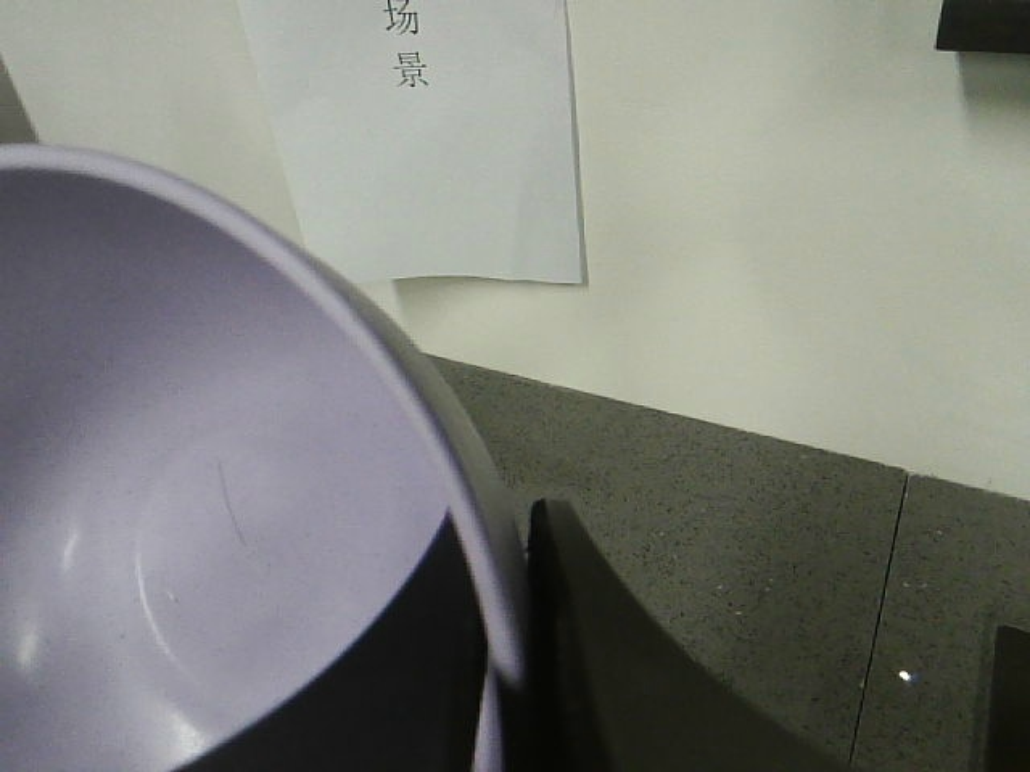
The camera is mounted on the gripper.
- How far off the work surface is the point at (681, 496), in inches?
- About 0.0 inches
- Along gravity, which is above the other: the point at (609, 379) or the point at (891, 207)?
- The point at (891, 207)
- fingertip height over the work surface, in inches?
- About 13.3 inches
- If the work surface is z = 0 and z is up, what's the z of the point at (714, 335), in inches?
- About 3.2 inches
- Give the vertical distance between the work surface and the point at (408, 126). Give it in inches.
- About 9.0 inches
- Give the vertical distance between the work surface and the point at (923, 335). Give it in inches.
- About 4.4 inches
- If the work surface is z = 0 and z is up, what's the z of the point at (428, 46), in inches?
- About 10.9 inches
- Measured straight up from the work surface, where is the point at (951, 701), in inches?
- About 0.0 inches
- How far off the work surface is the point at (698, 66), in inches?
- About 10.5 inches
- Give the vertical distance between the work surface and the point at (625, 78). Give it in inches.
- About 10.1 inches
